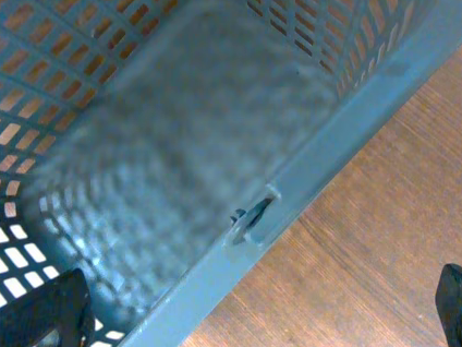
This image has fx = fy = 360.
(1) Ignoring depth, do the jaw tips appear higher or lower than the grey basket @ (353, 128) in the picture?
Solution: lower
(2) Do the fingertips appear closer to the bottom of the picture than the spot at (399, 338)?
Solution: no
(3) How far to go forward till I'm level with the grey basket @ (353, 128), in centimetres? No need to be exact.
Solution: roughly 5cm
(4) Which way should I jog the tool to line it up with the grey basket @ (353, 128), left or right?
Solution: right
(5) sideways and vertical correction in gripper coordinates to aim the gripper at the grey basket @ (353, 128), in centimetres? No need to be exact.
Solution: 3cm right, 3cm up
